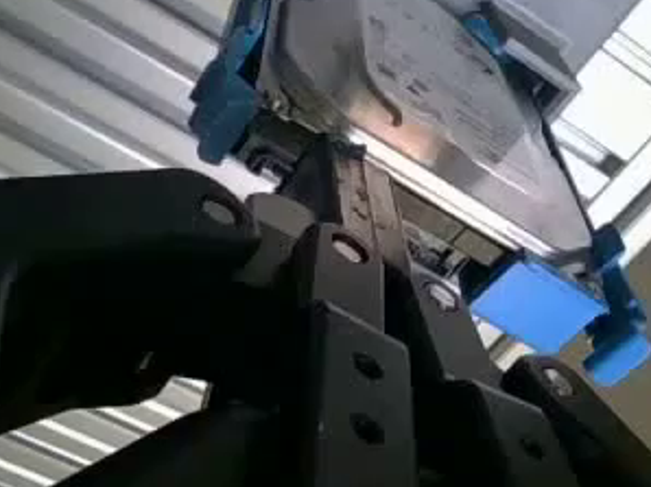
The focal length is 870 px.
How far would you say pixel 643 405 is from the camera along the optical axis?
5.083 ft

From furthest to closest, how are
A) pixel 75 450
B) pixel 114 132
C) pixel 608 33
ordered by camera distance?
1. pixel 75 450
2. pixel 114 132
3. pixel 608 33

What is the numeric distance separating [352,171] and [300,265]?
0.157ft

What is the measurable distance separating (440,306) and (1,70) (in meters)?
0.264

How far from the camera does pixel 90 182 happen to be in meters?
0.105

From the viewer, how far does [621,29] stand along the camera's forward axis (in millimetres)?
328

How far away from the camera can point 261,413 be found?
3.67 inches

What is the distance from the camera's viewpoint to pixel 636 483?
0.102 meters

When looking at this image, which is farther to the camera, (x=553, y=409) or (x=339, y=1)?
(x=339, y=1)

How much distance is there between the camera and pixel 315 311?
100mm

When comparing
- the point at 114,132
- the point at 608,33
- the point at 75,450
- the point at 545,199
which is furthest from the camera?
the point at 75,450

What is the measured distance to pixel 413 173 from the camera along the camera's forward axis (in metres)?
0.181

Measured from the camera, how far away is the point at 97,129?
34.9 centimetres

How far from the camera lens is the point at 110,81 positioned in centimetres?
33.8

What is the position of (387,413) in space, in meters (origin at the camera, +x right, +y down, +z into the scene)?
(0.006, 0.017, 0.089)

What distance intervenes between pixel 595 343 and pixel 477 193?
5.2 cm

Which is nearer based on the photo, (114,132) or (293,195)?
(293,195)

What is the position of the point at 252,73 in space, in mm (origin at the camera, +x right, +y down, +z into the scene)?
(-15, -35, 179)

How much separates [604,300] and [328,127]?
3.18 inches

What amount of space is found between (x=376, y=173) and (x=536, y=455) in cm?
8.0

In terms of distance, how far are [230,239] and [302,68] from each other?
3.05 inches

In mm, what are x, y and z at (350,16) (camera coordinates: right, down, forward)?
(6, -59, 224)

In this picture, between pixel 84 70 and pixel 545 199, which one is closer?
pixel 545 199
